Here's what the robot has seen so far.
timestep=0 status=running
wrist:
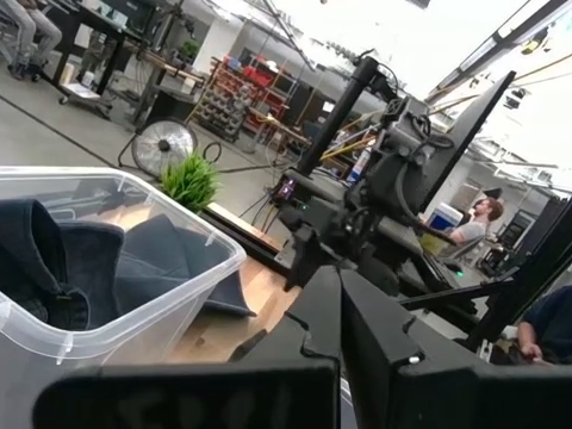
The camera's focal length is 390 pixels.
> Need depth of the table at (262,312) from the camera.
Depth: 55.2 cm.
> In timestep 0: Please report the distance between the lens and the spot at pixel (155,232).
I'd estimate 44.5 cm.
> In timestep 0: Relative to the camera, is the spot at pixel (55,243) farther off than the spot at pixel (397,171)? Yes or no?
No.
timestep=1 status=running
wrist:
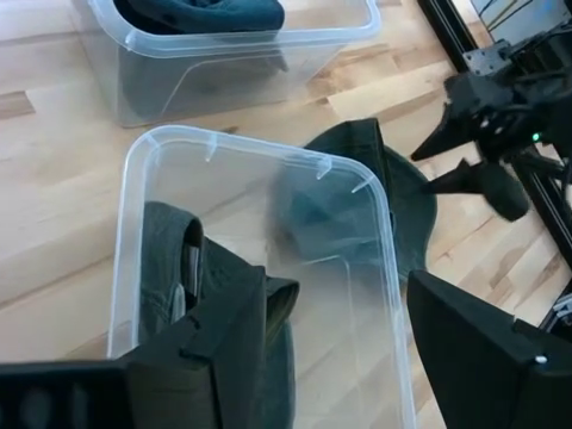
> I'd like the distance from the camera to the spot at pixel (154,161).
23.8 cm.
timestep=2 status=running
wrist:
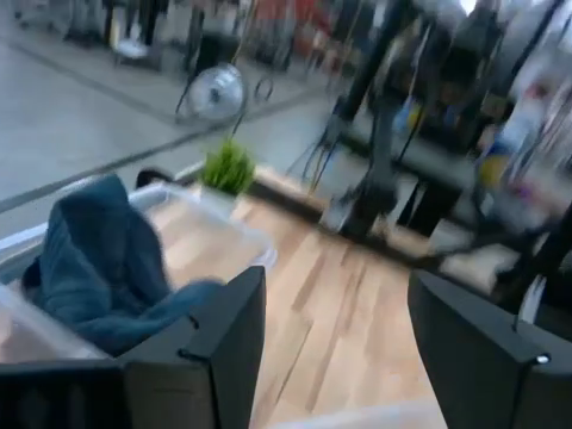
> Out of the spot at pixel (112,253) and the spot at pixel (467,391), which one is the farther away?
The more distant is the spot at pixel (112,253).
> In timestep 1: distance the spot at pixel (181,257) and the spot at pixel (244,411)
Somewhere around 16.0 cm.
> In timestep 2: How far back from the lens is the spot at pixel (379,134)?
76.5 cm from the camera.
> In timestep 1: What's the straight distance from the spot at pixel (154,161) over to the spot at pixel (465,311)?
The distance is about 20.6 cm.
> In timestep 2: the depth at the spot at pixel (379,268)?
The camera is 68.3 cm from the spot at pixel (379,268).
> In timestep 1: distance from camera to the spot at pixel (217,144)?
24.6 cm from the camera.
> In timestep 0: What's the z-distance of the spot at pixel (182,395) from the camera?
Looks like 3.7 cm.
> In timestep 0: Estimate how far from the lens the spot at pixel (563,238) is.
Its depth is about 63.6 cm.
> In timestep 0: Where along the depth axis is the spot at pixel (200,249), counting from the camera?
It's roughly 43.7 cm from the lens.
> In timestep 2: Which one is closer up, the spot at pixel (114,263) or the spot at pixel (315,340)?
The spot at pixel (114,263) is closer.
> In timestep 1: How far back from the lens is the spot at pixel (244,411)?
It's 8.3 cm away.
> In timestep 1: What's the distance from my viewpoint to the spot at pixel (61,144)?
About 35.2 cm.
